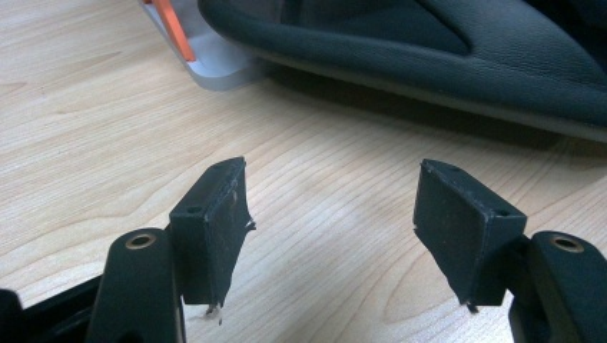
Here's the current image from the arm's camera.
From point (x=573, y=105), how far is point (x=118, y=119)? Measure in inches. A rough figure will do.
10 in
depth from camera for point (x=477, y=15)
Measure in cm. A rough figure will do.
16 cm
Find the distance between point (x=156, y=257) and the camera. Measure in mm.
63 mm
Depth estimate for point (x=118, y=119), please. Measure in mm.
214 mm
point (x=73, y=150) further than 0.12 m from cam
yes
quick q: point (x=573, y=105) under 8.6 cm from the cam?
no
